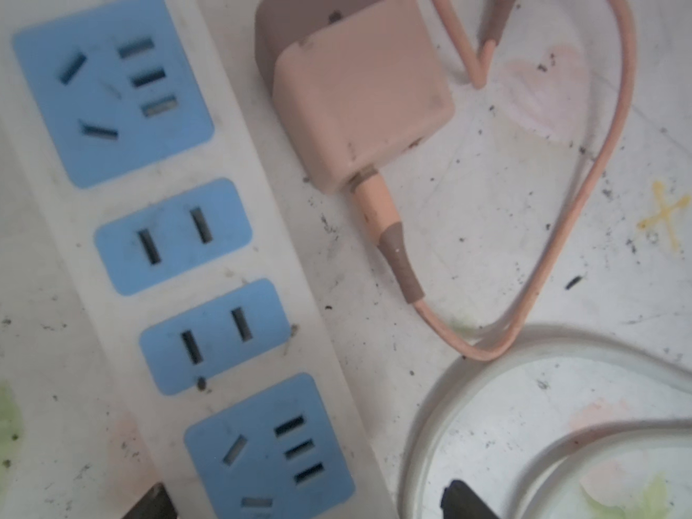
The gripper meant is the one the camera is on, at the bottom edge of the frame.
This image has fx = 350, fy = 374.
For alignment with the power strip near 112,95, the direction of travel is left.
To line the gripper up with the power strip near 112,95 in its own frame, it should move 2 inches to the left and 4 inches up.
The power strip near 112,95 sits 3 inches from the camera.
